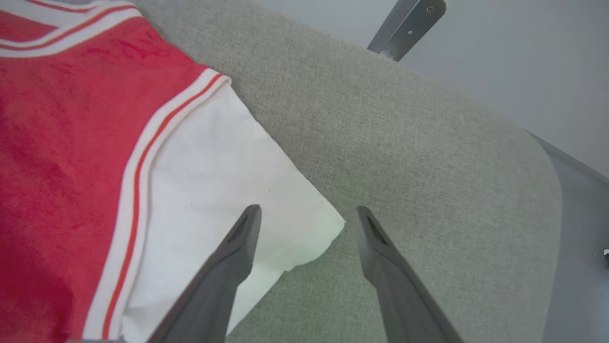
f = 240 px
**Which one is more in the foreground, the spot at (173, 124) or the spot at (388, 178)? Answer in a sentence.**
Of the two, the spot at (173, 124) and the spot at (388, 178), the one nearest the camera is the spot at (173, 124).

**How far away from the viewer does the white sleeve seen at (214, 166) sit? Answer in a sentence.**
The white sleeve seen at (214, 166) appears at a camera distance of 17.0 centimeters.

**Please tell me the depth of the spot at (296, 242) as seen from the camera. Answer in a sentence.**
The distance between the lens and the spot at (296, 242) is 17.6 centimeters.

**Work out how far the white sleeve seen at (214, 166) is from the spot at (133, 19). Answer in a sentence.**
Taking depth into account, the white sleeve seen at (214, 166) and the spot at (133, 19) are 13.9 centimeters apart.

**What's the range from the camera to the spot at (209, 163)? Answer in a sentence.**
The camera sees the spot at (209, 163) at a depth of 16.9 centimeters.

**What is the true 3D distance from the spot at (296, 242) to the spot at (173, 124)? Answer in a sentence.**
The real-world distance between the spot at (296, 242) and the spot at (173, 124) is approximately 12.3 centimeters.

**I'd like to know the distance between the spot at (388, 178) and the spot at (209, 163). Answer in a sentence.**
The spot at (209, 163) lies at a distance from the spot at (388, 178) of about 14.9 centimeters.

